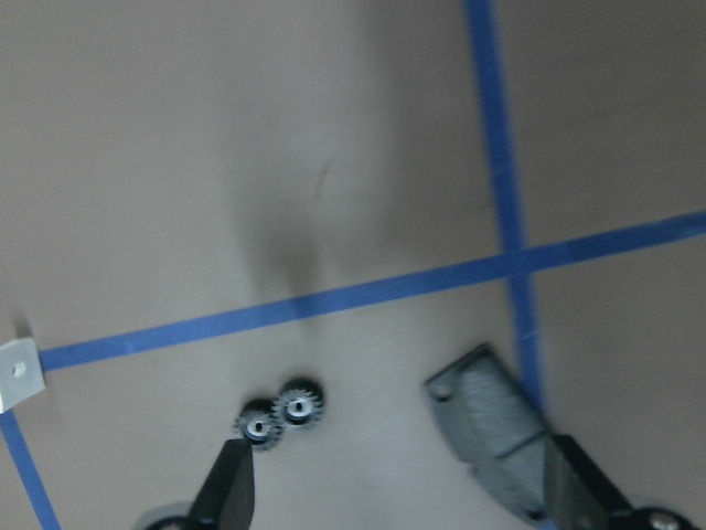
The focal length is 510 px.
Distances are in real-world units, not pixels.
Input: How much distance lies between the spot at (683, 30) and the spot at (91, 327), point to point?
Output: 27.0 cm
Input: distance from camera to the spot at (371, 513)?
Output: 24.7 cm
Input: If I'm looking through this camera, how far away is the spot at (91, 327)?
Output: 23.0 cm
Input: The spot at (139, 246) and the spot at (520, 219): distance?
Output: 16.1 cm
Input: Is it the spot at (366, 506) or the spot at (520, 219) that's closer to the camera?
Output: the spot at (520, 219)
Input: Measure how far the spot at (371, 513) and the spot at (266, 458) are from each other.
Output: 5.8 cm
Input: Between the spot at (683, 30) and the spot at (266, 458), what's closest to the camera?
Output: the spot at (683, 30)
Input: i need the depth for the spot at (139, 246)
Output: 22.0 cm
